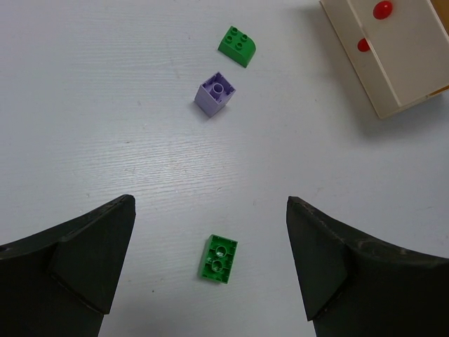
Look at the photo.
Between the purple lego near [215, 91] and the smaller green lego near [236, 45], which object is the farther one from the gripper's fingertips?

smaller green lego

From the gripper, is the red knob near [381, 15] toward the left or right edge of the image?

right

To get to the purple lego near [215, 91], does the red knob need to travel up or down in the frame?

down

If the gripper were moved 10 cm forward, would its fingertips stop short of the red knob?

yes

